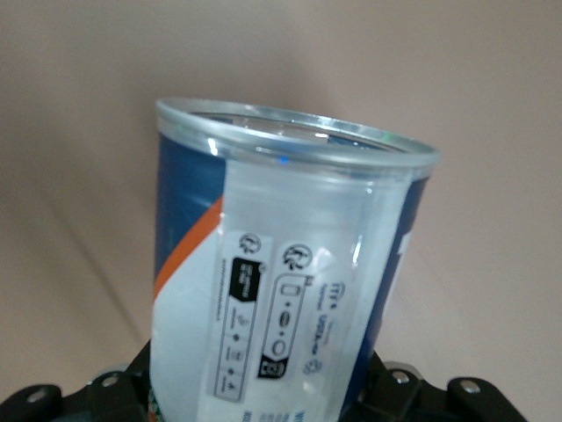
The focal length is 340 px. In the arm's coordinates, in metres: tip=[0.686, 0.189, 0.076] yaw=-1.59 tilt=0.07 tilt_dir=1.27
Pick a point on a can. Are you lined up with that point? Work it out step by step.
Can: at (285, 213)
Spot straight below the gripper: (273, 288)
Gap right in the picture ≈ 0.016 m
Gap up in the picture ≈ 0.067 m
Picture right, in the arm's axes = (cos(yaw), sin(yaw)) = (cos(-1.59), sin(-1.59)) = (-0.019, -1.000)
Picture up, in the arm's axes = (-sin(yaw), cos(yaw)) = (1.000, -0.019)
Move = gap right · picture right + gap up · picture up = 0.016 · (-0.019, -1.000) + 0.067 · (1.000, -0.019) = (0.067, -0.017) m
Goal = tip + move = (0.686, 0.189) + (0.067, -0.017) = (0.753, 0.172) m
Length of the move = √(0.067² + (-0.017)²) = 0.069 m
Lined up (within 0.02 m)? 0.069 ≥ 0.02, so no
